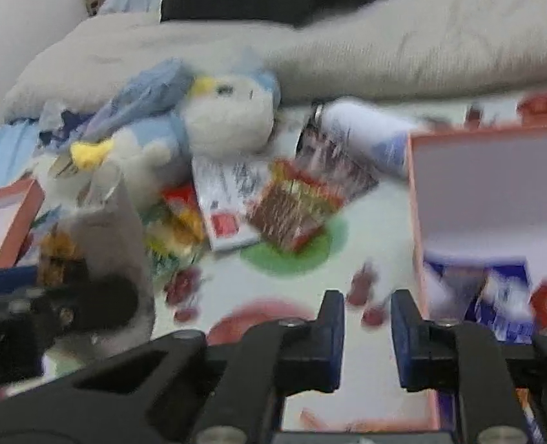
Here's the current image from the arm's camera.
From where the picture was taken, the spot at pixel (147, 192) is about 21 inches away.
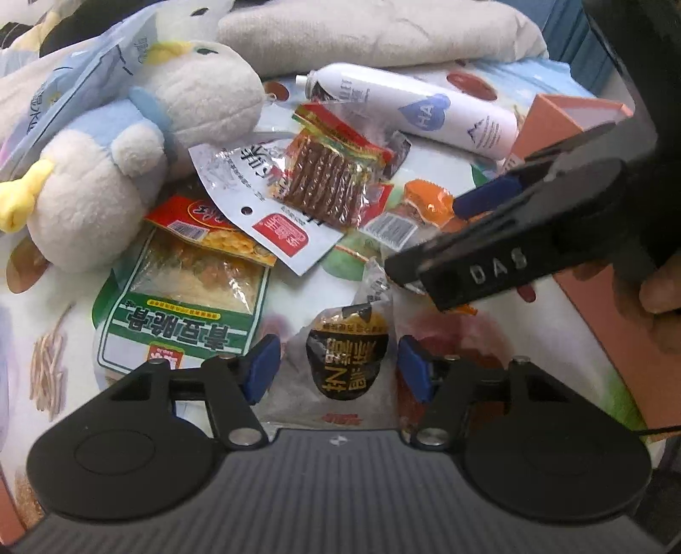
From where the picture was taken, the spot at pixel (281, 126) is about 12 inches away.
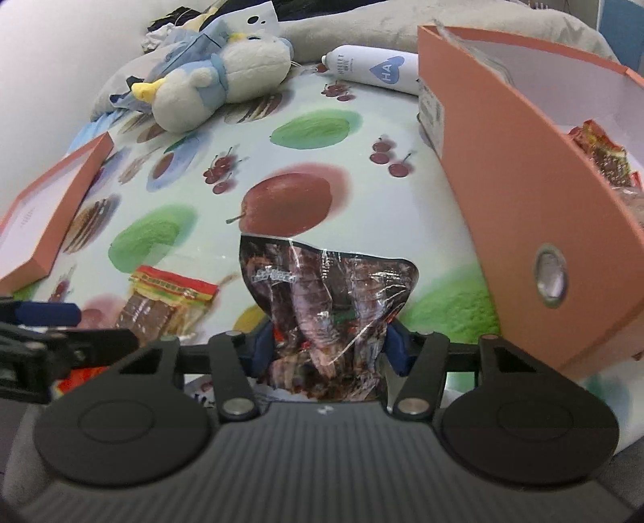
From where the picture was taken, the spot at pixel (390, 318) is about 5 inches away.
